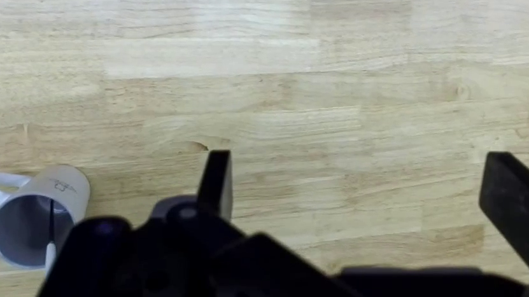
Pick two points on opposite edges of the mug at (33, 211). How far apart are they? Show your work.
Physical size ≈ 9.8 cm
Endpoints: (30, 177), (39, 268)
Size in the image = √((39 - 30)² + (268 - 177)²) = 91 px
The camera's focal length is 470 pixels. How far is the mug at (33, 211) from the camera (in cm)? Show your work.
Depth = focal length · physical size / size in the image = 470 · 9.8 / 91 = 50.6 cm
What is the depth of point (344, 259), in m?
0.710
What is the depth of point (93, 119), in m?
0.596
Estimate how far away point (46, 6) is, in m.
0.561
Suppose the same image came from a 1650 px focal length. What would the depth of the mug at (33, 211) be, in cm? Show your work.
Depth = focal length · physical size / size in the image = 1650 · 9.8 / 91 = 177.7 cm
